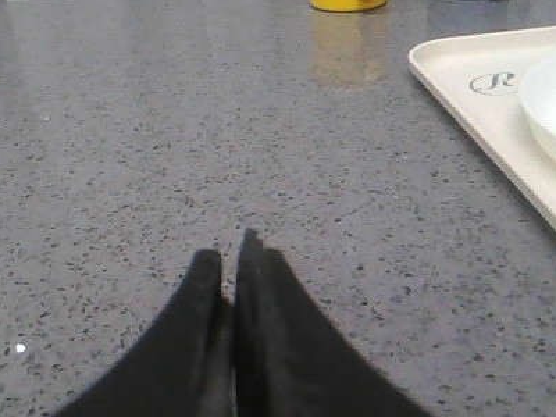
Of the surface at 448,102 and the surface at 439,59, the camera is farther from the surface at 439,59.
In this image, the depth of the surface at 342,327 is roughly 227 mm.
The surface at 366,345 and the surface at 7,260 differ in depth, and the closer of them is the surface at 366,345.
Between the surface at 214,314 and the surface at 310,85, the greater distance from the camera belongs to the surface at 310,85.
